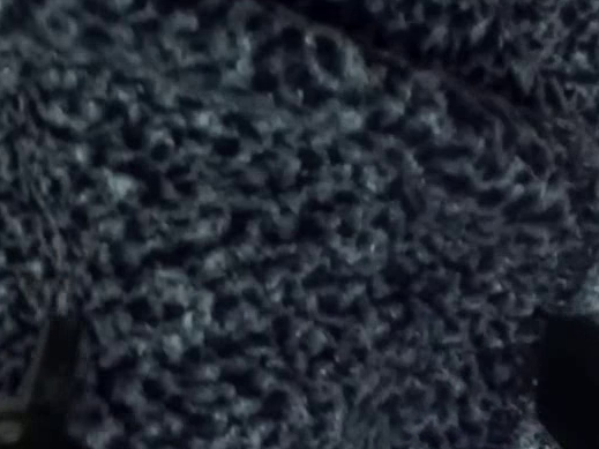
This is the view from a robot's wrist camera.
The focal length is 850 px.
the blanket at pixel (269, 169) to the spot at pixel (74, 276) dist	76 millimetres
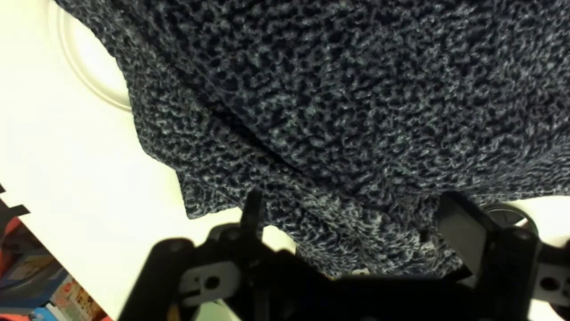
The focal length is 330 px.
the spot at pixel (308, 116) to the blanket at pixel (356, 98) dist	41 millimetres
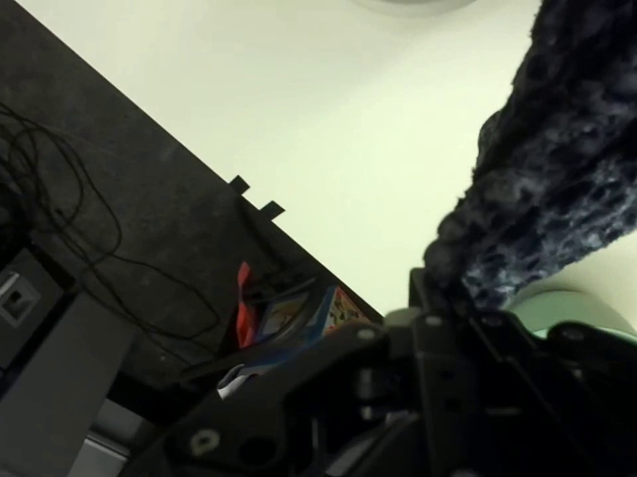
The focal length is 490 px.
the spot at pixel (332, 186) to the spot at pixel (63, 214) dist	1512 millimetres
